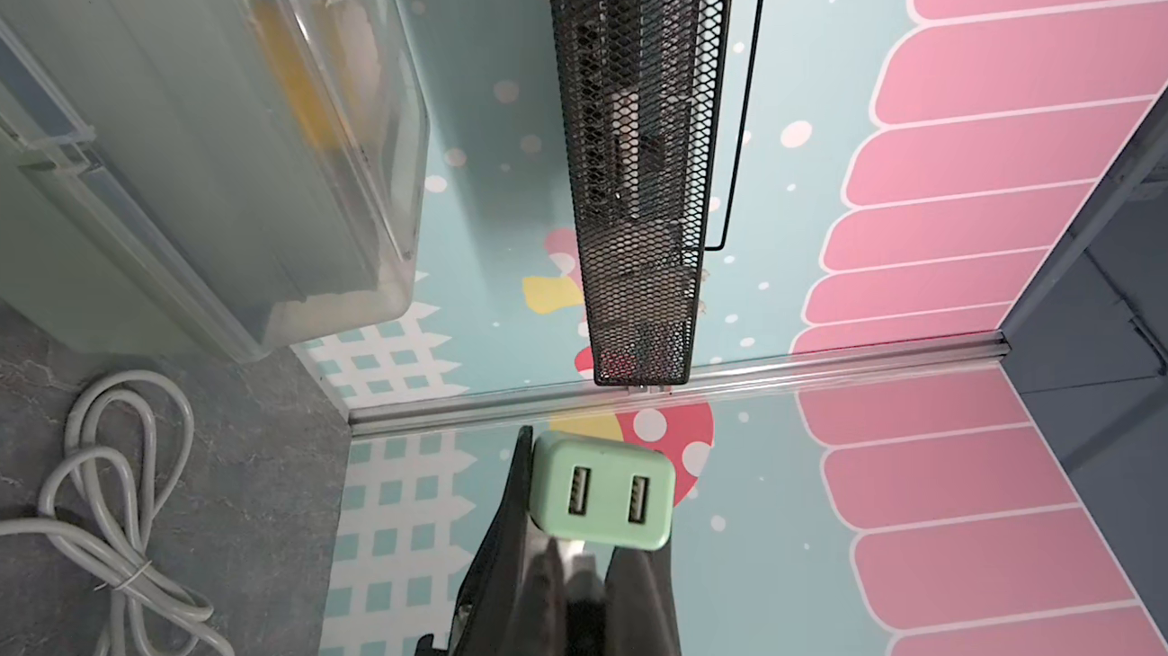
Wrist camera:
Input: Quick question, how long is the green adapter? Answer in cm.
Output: 4.3 cm
